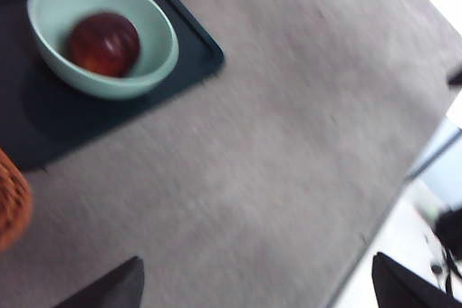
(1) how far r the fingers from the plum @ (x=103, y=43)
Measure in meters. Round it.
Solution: 0.30 meters, roughly.
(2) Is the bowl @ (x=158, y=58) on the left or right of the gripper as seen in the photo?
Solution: Left.
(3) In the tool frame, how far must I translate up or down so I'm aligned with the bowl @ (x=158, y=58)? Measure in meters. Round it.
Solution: Go 0.03 meters up.
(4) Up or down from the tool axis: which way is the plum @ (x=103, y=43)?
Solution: You'd move up.
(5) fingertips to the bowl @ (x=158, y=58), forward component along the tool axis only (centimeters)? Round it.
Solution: 30 centimeters or so.
